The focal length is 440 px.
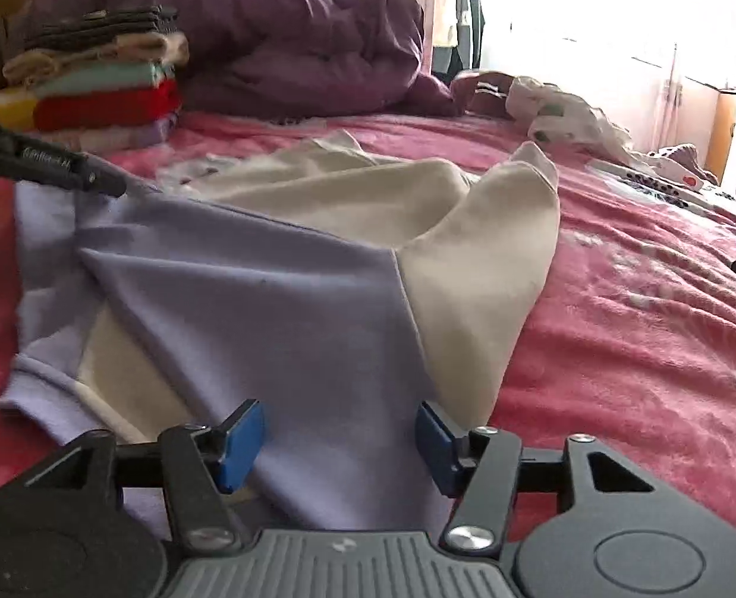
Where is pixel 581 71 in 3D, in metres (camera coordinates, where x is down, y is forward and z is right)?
(-1.742, 2.788, 1.666)

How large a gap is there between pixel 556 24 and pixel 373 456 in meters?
3.646

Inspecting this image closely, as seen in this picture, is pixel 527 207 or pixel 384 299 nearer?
pixel 384 299

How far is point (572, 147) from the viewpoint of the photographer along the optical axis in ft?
2.166

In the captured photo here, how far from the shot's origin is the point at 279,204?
0.318 metres

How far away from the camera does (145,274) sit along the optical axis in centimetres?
21.6

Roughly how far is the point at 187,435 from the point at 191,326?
4.57 inches

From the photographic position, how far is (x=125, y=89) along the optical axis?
0.476 metres

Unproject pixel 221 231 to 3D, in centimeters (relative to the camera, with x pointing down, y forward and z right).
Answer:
(-4.1, 25.6, -8.8)

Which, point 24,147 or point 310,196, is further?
point 310,196

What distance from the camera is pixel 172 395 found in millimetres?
170

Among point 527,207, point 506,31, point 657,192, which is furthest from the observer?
point 506,31

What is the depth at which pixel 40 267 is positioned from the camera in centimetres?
23.9

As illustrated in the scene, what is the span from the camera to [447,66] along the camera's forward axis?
2677mm

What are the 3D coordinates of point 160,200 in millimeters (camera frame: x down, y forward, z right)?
(-68, 274, -141)

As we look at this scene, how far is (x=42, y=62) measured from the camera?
0.399 metres

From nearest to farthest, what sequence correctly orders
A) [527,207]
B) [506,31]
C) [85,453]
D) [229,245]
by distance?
[85,453], [229,245], [527,207], [506,31]

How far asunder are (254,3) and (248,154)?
1.469ft

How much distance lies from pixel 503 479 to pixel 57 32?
65.2 cm

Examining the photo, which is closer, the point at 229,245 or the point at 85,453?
the point at 85,453

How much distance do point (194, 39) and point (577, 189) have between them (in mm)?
697

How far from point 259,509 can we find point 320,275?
124 millimetres

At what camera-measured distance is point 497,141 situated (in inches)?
24.66
